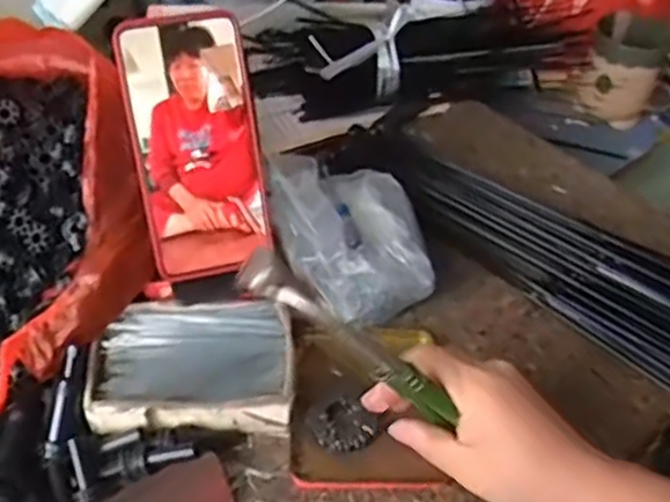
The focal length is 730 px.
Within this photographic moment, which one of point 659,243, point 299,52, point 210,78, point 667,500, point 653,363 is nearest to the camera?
point 667,500

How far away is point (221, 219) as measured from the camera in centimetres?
47.7

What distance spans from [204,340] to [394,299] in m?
0.138

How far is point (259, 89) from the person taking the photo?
725mm

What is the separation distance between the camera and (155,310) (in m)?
0.487

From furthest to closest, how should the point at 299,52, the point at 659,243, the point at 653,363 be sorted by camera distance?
the point at 299,52 > the point at 659,243 > the point at 653,363

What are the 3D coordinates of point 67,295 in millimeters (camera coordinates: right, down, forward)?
(-166, 28, 450)

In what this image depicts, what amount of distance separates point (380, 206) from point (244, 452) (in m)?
0.207

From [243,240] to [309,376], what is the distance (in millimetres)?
100

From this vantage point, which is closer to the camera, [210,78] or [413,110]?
[210,78]

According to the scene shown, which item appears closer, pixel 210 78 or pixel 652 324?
pixel 210 78

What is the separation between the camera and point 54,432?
43.1cm

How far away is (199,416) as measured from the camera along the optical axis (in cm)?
45.3

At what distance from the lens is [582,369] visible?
0.529 m

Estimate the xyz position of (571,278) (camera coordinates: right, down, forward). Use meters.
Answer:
(0.179, 0.021, 0.563)

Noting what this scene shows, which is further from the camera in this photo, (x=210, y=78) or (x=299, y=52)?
(x=299, y=52)

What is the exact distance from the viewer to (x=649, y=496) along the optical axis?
36.2 cm

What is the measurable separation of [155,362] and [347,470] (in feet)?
0.462

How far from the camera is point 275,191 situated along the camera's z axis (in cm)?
49.4

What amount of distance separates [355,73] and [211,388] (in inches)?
14.47

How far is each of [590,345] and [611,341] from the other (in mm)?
15

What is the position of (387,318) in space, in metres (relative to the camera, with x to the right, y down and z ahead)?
(0.038, 0.049, 0.535)

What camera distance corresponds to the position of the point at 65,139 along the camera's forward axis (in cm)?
50.1
